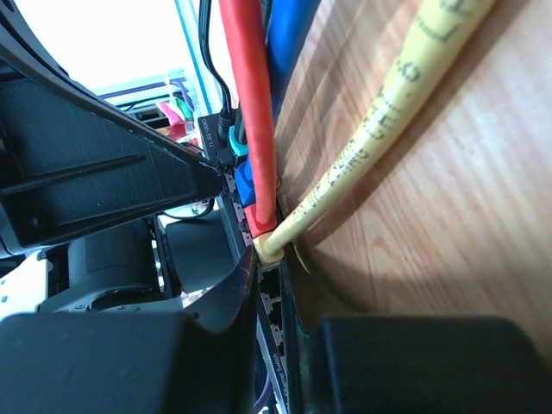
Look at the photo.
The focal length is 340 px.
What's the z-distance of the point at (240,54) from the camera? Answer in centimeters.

It's roughly 6.8 centimeters from the lens.

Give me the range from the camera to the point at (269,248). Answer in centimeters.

12.6 centimeters.

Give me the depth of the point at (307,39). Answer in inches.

Around 3.0 inches.

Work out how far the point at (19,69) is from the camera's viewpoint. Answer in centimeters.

Roughly 11.1 centimeters.

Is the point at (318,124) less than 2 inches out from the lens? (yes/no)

No

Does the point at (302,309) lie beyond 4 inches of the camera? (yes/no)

No

